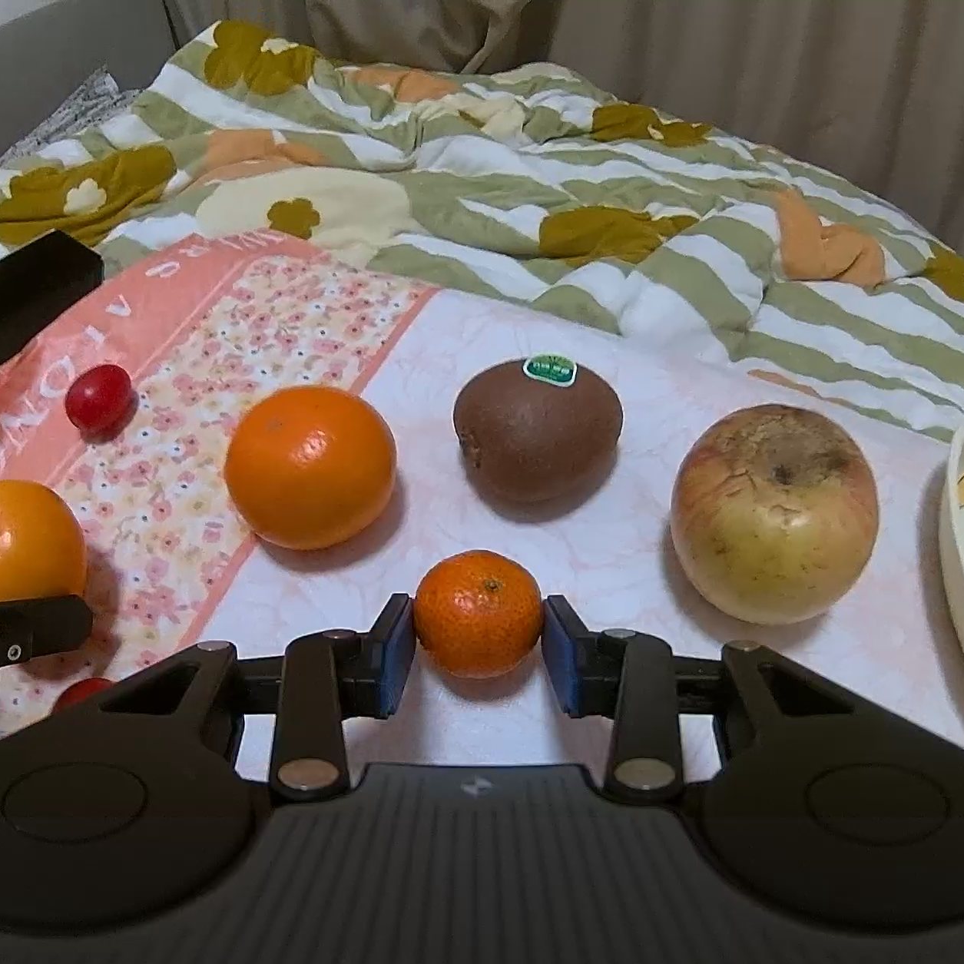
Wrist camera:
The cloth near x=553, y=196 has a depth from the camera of 0.683 metres.
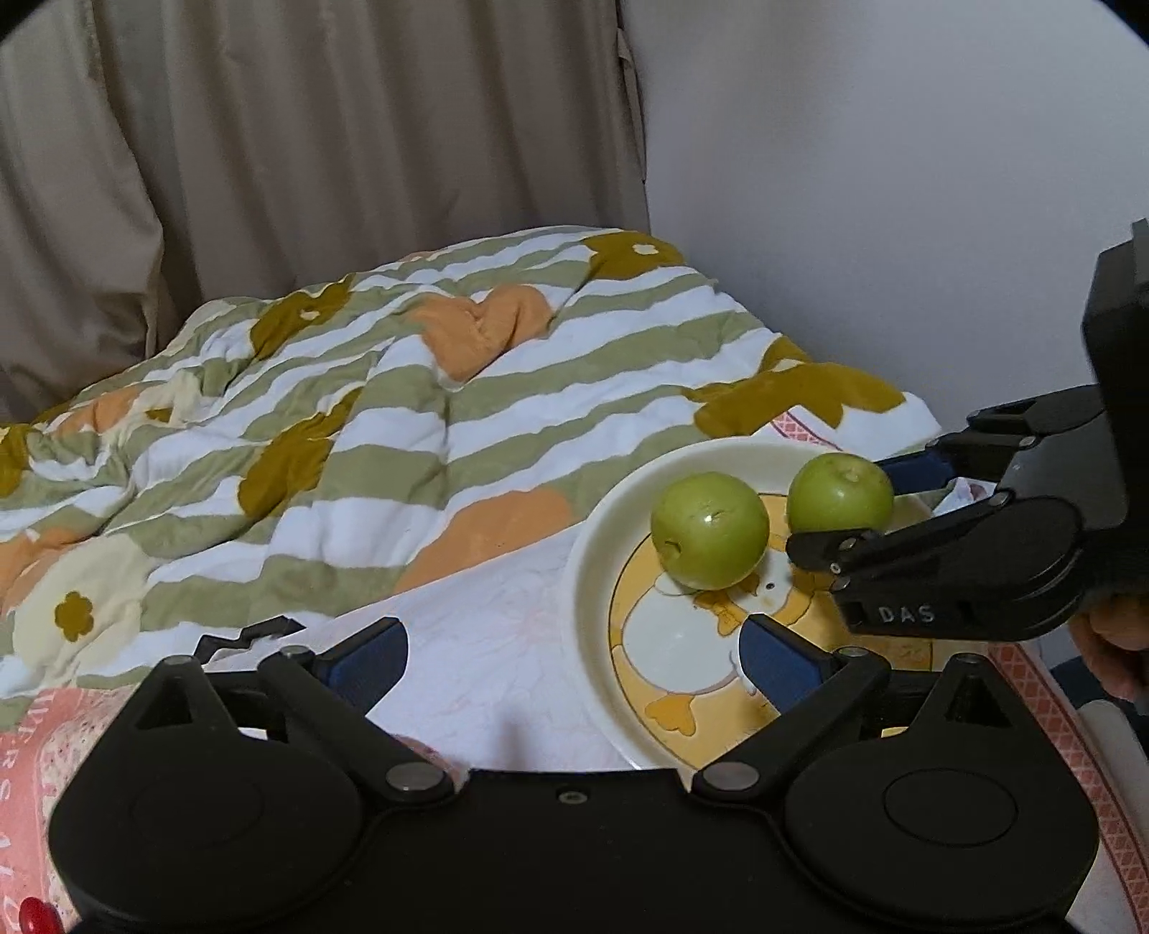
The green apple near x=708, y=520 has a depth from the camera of 0.230 metres.
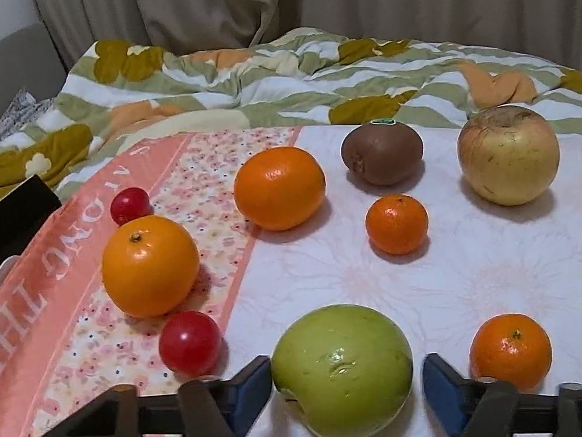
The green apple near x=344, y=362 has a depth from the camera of 0.135 metres.
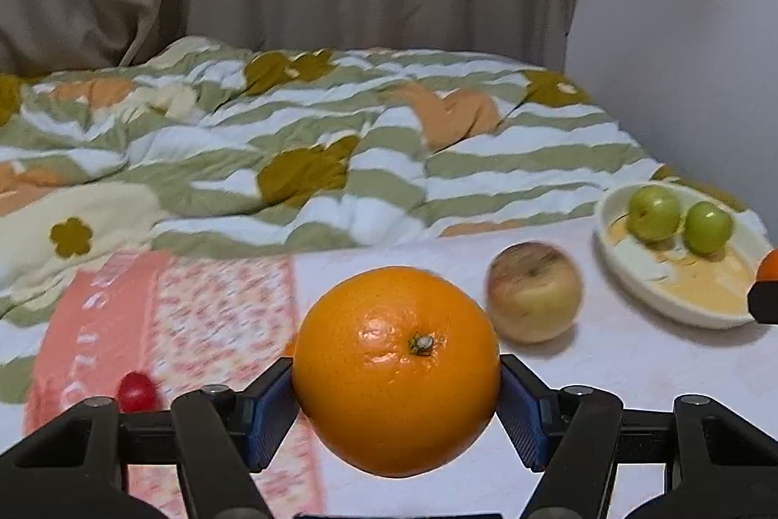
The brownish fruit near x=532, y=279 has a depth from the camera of 0.356 metres.
